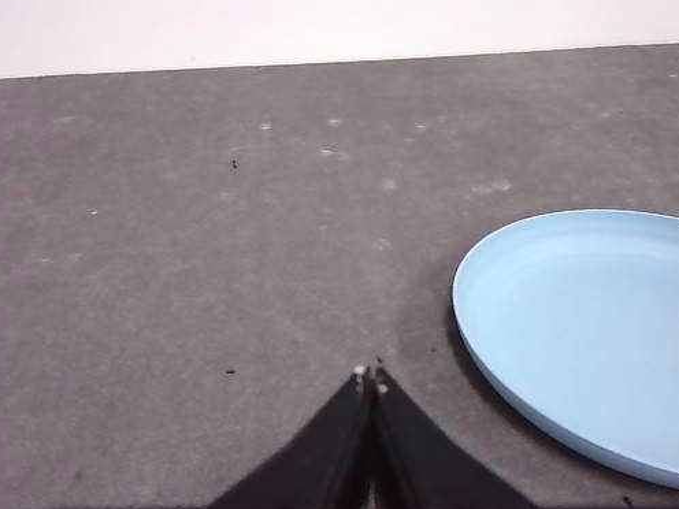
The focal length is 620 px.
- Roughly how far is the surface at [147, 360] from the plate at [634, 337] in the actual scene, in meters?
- 0.246 meters or so.
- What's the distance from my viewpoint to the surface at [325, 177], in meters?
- Roughly 0.488 meters from the viewpoint.
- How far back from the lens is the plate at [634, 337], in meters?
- I'd say 0.312 meters.
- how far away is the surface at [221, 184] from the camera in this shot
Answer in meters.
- Roughly 0.480 meters from the viewpoint.
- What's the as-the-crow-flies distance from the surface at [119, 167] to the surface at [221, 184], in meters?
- approx 0.089 meters
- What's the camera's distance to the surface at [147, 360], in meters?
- About 0.313 meters from the camera.
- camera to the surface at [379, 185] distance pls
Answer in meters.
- I'd say 0.475 meters.
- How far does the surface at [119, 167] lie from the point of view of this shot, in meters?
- It's roughly 0.506 meters from the lens.
